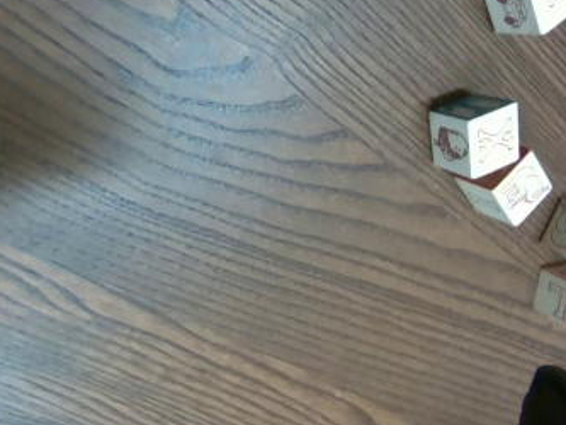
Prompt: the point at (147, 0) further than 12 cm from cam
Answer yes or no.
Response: yes

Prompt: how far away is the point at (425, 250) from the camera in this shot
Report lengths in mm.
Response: Its depth is about 321 mm.

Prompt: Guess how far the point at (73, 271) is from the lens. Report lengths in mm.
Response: Roughly 235 mm.

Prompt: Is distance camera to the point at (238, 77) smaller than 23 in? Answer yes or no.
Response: yes

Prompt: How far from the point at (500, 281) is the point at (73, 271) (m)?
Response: approx 0.256 m

